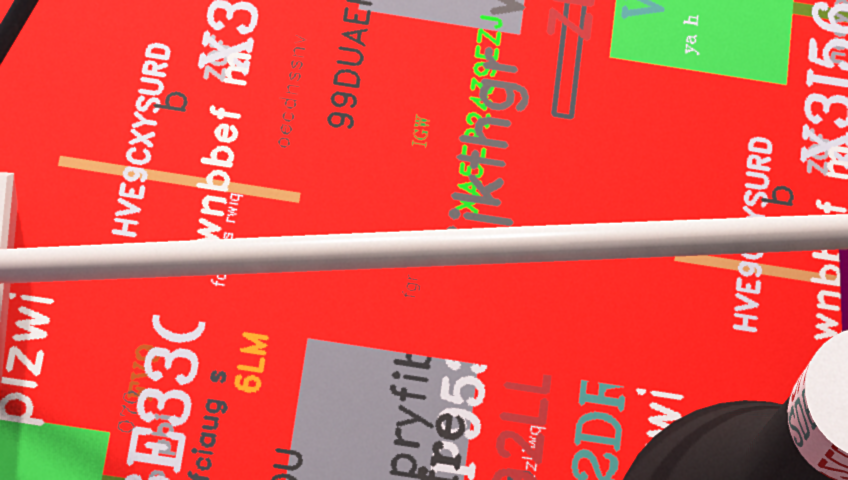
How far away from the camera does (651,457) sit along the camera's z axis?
2.168 ft

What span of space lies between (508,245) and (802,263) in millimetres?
285

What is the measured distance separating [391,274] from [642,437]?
10.0cm

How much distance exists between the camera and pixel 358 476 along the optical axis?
2.804ft

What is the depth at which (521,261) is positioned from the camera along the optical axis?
63.7 centimetres

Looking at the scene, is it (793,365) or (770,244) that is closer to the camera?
(770,244)

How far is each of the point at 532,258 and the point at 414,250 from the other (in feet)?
0.094

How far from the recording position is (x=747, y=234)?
64.7 cm

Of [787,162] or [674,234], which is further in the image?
[787,162]

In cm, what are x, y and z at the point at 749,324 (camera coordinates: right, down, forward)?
(10.9, 2.8, 88.8)

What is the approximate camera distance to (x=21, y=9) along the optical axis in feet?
2.539

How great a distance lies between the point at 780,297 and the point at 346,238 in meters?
0.291

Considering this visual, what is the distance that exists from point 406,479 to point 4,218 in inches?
6.08

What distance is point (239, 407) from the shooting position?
860 millimetres

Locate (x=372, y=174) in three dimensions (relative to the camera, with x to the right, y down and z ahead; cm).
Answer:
(-1.7, -2.2, 89.6)

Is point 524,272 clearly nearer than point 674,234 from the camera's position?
No

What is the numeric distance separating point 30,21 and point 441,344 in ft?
0.595

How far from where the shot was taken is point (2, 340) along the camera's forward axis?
84.8 centimetres

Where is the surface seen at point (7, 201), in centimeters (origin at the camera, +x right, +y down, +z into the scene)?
(-13.4, -1.2, 84.9)

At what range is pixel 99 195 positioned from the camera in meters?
0.884

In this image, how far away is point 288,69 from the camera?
0.908 m
